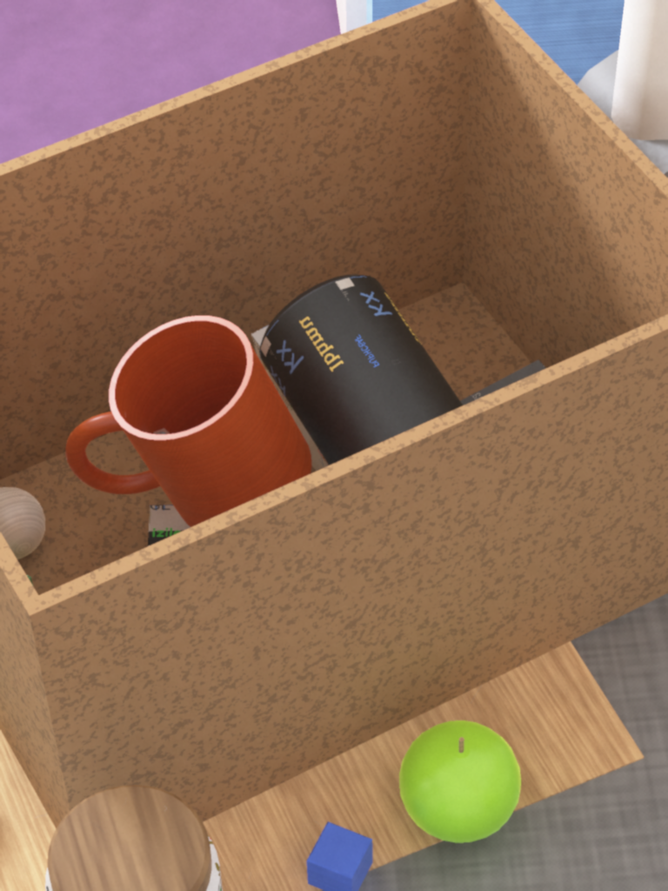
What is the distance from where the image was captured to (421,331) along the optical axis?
52.97 inches

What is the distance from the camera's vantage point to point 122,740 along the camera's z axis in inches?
41.28

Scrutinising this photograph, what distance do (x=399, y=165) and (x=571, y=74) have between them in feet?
4.974

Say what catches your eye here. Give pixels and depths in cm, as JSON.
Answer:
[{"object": "mug", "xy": [183, 398], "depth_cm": 114.6}, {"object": "can", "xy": [352, 366], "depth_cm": 113.9}]

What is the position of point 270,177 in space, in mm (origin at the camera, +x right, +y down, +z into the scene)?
(-34, -144, 1222)

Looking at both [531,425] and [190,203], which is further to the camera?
[190,203]

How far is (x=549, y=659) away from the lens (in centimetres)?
119.5

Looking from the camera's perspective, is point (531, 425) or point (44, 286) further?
point (44, 286)

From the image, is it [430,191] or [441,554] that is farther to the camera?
[430,191]

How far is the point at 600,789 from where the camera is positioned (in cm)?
114.4

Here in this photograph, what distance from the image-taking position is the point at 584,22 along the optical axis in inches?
105.39

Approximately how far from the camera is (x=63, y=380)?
1249mm

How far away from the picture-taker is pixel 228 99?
1.167 metres

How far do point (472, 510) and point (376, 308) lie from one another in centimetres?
14.3

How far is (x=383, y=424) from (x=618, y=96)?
0.223m

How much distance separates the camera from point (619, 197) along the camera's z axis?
1147mm

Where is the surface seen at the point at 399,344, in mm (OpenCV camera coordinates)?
(33, -51, 1150)

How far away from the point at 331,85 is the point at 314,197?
0.249 feet
